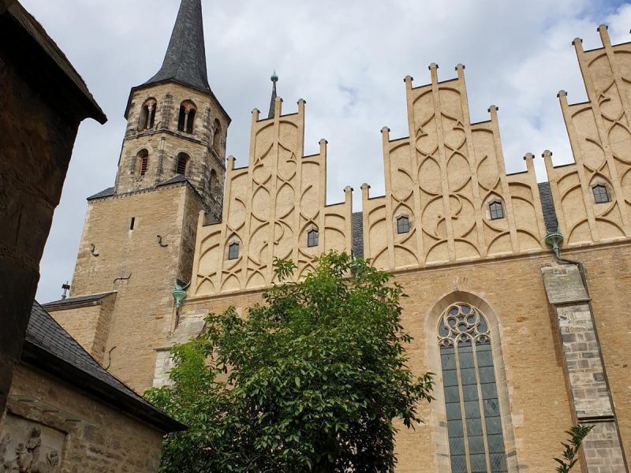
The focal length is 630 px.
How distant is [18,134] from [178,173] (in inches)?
808

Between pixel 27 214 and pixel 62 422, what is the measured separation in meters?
6.02

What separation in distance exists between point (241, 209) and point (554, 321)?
9310 mm

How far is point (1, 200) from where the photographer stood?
2.55 meters

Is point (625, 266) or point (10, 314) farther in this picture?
point (625, 266)

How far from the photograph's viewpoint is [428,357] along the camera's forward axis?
14.5 m

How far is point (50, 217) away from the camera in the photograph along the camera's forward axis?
280cm

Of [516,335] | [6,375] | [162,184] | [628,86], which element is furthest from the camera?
[162,184]

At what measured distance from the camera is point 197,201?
69.5ft

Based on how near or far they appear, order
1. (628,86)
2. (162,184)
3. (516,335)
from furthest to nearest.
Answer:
1. (162,184)
2. (628,86)
3. (516,335)

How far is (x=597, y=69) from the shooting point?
676 inches

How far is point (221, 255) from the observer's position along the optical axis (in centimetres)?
1795

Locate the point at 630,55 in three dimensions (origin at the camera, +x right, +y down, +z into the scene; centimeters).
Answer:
(853, -490, 1705)

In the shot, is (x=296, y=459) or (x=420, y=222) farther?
(x=420, y=222)

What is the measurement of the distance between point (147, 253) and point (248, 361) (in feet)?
32.3

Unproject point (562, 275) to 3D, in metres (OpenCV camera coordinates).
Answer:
(5.57, 0.88, 14.20)

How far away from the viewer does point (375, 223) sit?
17.0 meters

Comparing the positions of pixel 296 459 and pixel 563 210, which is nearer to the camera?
pixel 296 459

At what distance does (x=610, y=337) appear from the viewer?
13414mm

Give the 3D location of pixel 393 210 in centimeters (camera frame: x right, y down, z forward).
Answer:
(211, -69, 1695)

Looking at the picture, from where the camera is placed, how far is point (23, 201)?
2.64 metres

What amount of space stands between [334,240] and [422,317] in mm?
3444

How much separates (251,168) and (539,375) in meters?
10.2
